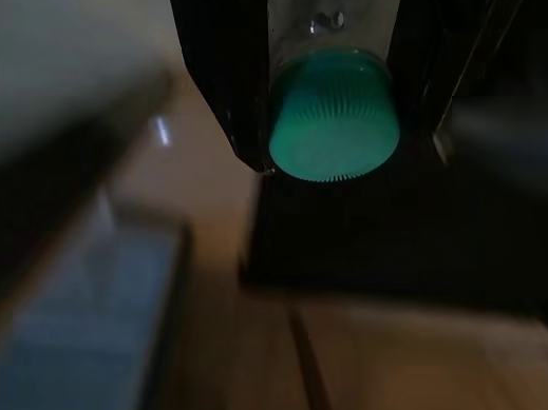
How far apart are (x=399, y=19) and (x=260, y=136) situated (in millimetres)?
32

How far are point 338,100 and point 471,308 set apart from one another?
916 millimetres

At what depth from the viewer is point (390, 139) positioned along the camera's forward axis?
0.078m

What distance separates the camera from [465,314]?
0.866 m

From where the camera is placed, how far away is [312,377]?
2.653 ft

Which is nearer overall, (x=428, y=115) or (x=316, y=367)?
(x=428, y=115)

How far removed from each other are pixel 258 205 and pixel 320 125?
2.099ft

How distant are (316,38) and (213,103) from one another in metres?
0.024

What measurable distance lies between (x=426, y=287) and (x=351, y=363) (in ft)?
0.711

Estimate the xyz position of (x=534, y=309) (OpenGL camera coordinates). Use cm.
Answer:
(56.8, -22.7, -88.2)

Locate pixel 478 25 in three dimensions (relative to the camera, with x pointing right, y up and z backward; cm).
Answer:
(3.2, 2.8, -6.4)

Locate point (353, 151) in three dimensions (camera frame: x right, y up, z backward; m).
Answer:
(0.015, 0.010, -0.081)

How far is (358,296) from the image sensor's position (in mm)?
823

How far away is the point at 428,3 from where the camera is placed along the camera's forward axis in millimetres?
66

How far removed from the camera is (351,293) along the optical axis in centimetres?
81.8

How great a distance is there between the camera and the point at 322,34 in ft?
0.262

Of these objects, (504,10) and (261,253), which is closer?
(504,10)

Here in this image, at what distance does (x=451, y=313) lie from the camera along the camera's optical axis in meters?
0.861

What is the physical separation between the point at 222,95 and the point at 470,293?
895 millimetres

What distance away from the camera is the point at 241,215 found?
720 millimetres
